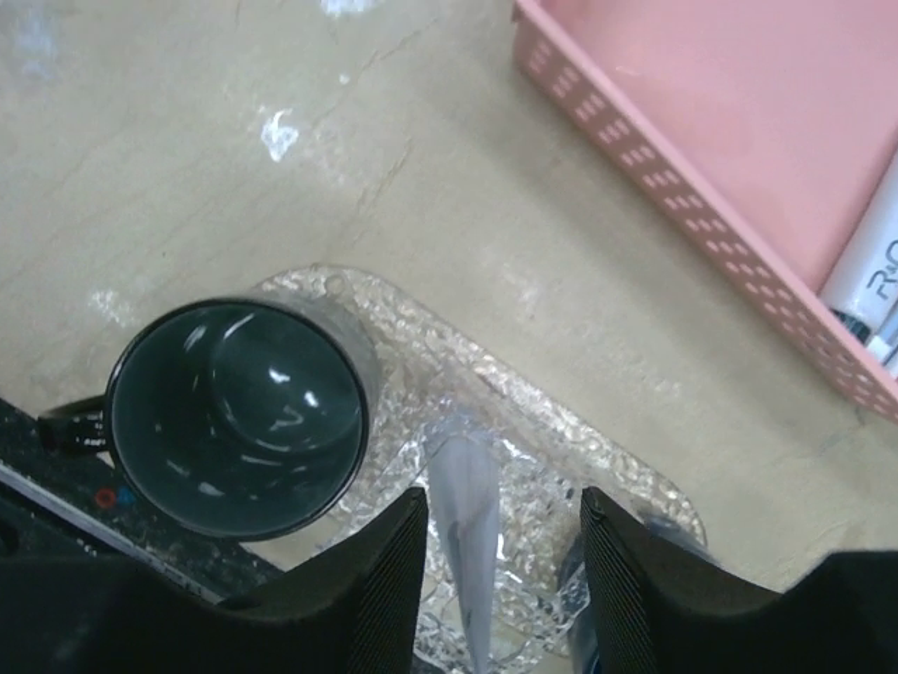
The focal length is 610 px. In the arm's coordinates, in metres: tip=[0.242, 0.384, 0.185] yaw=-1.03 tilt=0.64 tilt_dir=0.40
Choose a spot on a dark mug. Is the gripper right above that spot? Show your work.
Dark mug: pixel (229, 420)
Spot straight below the gripper: (472, 381)
Gap right in the image ≈ -0.117 m
Gap up in the image ≈ -0.014 m
Image right, in the arm's axes = (cos(yaw), sin(yaw)) = (cos(-1.03), sin(-1.03)) = (0.515, -0.857)
Image up, in the arm's axes = (-sin(yaw), cos(yaw)) = (0.857, 0.515)
Move = gap right · image right + gap up · image up = -0.117 · (0.515, -0.857) + (-0.014) · (0.857, 0.515) = (-0.072, 0.093) m
Goal = tip + move = (0.242, 0.384) + (-0.072, 0.093) = (0.170, 0.477) m
Length of the move = √((-0.072)² + 0.093²) = 0.118 m
Lined up (within 0.02 m)? 0.118 ≥ 0.02, so no
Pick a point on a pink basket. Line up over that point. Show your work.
Pink basket: pixel (741, 101)
Spot straight below the gripper: (472, 381)
Gap right in the image ≈ 0.137 m
Gap up in the image ≈ 0.141 m
Image right, in the arm's axes = (cos(yaw), sin(yaw)) = (cos(-1.03), sin(-1.03)) = (0.515, -0.857)
Image up, in the arm's axes = (-sin(yaw), cos(yaw)) = (0.857, 0.515)
Move = gap right · image right + gap up · image up = 0.137 · (0.515, -0.857) + 0.141 · (0.857, 0.515) = (0.191, -0.045) m
Goal = tip + move = (0.242, 0.384) + (0.191, -0.045) = (0.433, 0.339) m
Length of the move = √(0.191² + (-0.045)²) = 0.196 m
Lined up already (within 0.02 m)? 0.196 ≥ 0.02, so no
